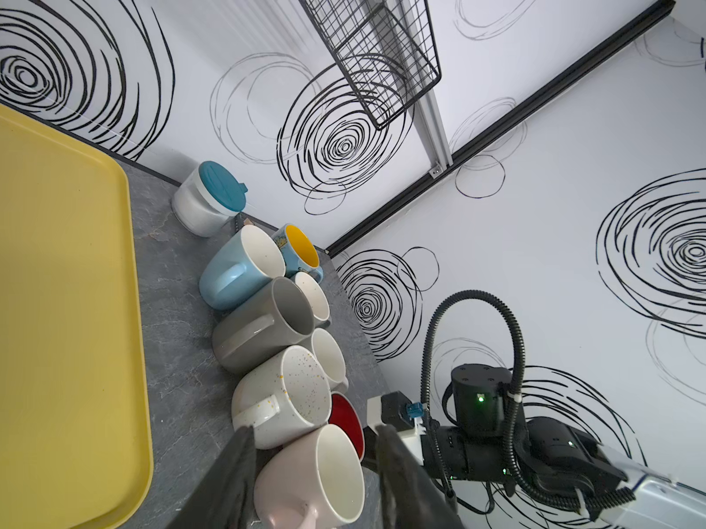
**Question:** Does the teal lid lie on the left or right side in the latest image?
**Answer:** Left

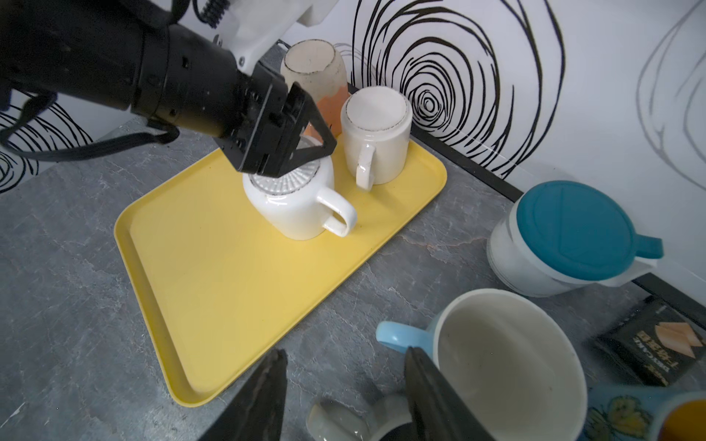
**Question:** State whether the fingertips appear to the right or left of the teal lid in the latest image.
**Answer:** Left

